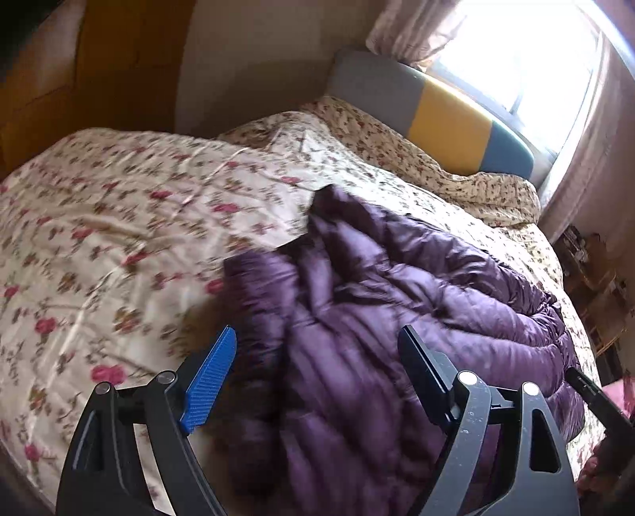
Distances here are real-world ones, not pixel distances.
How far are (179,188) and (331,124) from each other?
757 mm

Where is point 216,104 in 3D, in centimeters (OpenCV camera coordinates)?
(-59.4, -96.4, 113.5)

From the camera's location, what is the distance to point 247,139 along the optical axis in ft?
2.013

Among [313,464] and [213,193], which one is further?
[213,193]

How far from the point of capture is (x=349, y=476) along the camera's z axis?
80 mm

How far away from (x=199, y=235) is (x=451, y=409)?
0.784 feet

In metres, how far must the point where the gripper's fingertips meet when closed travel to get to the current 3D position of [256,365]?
0.037

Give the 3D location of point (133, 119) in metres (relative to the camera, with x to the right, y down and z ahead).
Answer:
(-0.987, -0.796, 0.863)

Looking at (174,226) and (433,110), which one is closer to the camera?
(174,226)

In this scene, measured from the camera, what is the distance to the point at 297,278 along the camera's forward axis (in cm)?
16.6

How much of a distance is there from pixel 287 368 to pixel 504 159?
1295 millimetres

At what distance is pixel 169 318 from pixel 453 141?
111.2 cm

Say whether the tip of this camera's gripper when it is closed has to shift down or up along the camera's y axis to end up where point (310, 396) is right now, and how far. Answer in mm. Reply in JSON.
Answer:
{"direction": "down", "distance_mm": 27}

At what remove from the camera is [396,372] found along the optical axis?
11.9cm

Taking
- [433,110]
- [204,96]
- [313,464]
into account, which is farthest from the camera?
[204,96]

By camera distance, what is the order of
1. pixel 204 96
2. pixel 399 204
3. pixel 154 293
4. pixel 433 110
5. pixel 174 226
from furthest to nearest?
1. pixel 204 96
2. pixel 433 110
3. pixel 399 204
4. pixel 174 226
5. pixel 154 293

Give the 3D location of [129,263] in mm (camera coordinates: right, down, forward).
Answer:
(-174, -3, 180)

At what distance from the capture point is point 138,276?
0.573 feet

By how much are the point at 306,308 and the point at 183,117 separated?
5.444 ft

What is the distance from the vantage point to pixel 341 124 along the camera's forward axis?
831 mm

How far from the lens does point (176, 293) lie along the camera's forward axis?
0.577 ft

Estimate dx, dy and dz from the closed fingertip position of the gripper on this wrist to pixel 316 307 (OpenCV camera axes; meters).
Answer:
(0.000, -0.010, 0.016)

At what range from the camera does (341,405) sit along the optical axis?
104mm

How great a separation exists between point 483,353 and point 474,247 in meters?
0.142

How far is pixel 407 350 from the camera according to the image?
98 millimetres

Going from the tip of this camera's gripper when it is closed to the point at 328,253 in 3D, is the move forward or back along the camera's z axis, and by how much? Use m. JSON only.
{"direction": "forward", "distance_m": 0.050}

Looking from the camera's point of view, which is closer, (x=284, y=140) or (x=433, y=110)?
(x=284, y=140)
